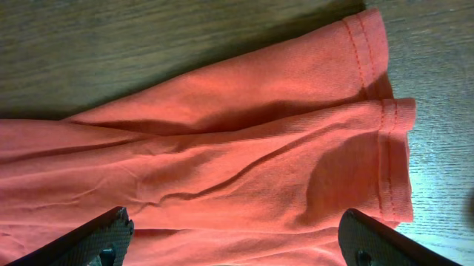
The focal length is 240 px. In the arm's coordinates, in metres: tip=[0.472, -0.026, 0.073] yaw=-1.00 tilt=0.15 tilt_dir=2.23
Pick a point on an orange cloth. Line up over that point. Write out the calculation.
Orange cloth: pixel (239, 152)
Spot straight below the gripper: (249, 151)
Offset right in the picture ≈ -0.006 m
Offset up in the picture ≈ -0.001 m
Picture right, in the arm's axes = (cos(yaw), sin(yaw)) = (cos(-1.00), sin(-1.00)) = (0.540, -0.841)
Picture up, in the arm's axes = (-sin(yaw), cos(yaw)) = (0.841, 0.540)
Move = offset right × picture right + offset up × picture up = -0.006 × (0.540, -0.841) + (-0.001) × (0.841, 0.540) = (-0.004, 0.005) m
New position = tip + move = (0.472, -0.026) + (-0.004, 0.005) = (0.468, -0.021) m
Distance to move = √((-0.004)² + 0.005²) = 0.006 m
Lined up to begin with (within 0.02 m)? 0.006 < 0.02, so yes
